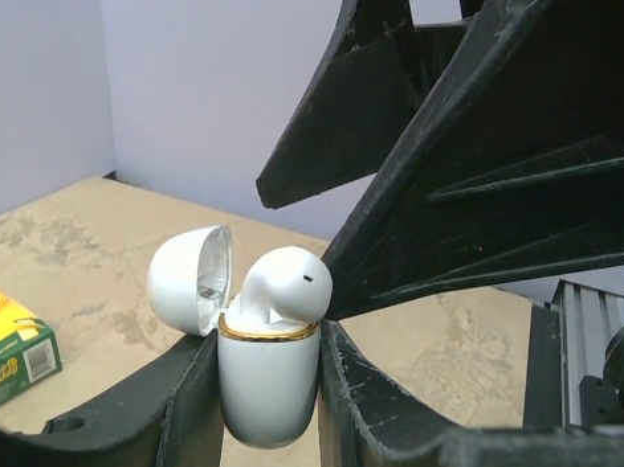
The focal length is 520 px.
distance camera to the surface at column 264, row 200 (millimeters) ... 210
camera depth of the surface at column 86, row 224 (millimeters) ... 709
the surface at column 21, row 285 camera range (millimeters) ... 570
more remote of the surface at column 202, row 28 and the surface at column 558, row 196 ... surface at column 202, row 28
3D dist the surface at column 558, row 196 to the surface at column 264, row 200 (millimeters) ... 118
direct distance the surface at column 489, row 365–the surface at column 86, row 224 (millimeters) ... 548
